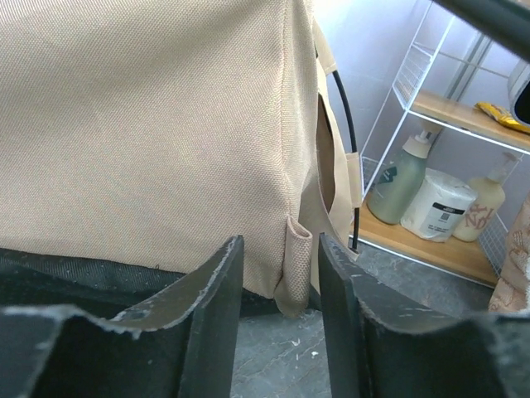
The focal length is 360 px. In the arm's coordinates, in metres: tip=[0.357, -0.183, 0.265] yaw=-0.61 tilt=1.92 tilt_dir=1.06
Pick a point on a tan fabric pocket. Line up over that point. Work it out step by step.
Tan fabric pocket: pixel (293, 285)
Going straight down, the gripper lands at: (278, 254)
Offset right in the picture ≈ 0.010 m
Offset up in the picture ≈ -0.007 m
Picture right, in the arm's axes = (cos(yaw), sin(yaw)) = (cos(-0.61), sin(-0.61)) = (0.820, -0.573)
Picture up, in the arm's axes = (-sin(yaw), cos(yaw)) = (0.573, 0.820)
Move = offset right · picture right + offset up · picture up = 0.010 · (0.820, -0.573) + (-0.007) · (0.573, 0.820) = (0.004, -0.011) m
Goal = tip + move = (0.357, -0.183) + (0.004, -0.011) = (0.361, -0.194) m
Length of the move = √(0.004² + (-0.011)²) = 0.012 m
Already lined up (within 0.02 m)? 0.012 < 0.02, so yes
